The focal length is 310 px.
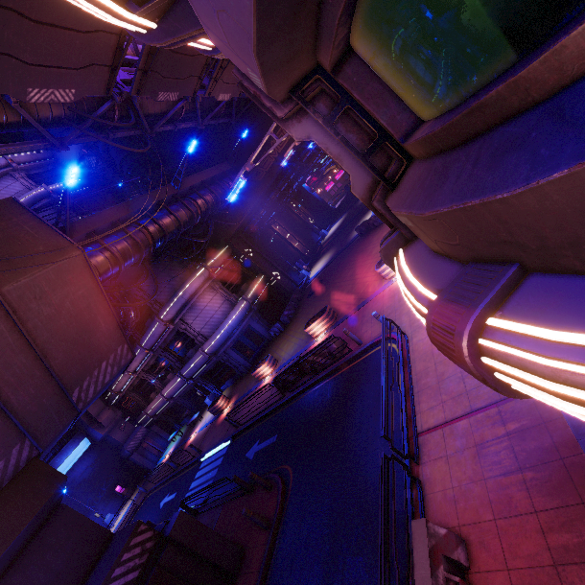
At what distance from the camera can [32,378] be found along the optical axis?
9232mm

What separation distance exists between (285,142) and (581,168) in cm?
2612

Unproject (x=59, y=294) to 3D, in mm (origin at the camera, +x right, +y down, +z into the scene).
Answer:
(-7512, 67, 9917)

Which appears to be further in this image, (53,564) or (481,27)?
(53,564)

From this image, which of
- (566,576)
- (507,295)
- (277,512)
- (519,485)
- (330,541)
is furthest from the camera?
(277,512)

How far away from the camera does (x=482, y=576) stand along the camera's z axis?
5121 millimetres

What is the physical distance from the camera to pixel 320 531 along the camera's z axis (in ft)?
29.0

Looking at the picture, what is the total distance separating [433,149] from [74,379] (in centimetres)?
1245

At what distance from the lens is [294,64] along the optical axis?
8.82ft

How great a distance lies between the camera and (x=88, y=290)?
35.7 ft

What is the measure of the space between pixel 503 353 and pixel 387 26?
232 centimetres

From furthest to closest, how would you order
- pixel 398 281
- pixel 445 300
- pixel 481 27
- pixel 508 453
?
1. pixel 508 453
2. pixel 398 281
3. pixel 445 300
4. pixel 481 27

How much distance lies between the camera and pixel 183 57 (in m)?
11.0

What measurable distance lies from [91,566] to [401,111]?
44.2ft

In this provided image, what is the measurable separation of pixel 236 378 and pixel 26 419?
21.0 m

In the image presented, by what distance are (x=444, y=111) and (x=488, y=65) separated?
0.62 metres

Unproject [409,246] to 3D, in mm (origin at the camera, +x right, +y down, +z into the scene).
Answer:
(1525, -600, 4006)

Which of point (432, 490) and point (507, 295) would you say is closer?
point (507, 295)

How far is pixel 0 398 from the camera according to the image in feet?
27.8

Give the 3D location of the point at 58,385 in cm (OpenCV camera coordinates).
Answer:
(-759, 299, 999)

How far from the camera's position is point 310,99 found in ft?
12.4

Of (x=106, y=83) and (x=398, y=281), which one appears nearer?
(x=398, y=281)

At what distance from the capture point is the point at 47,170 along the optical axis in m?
33.6
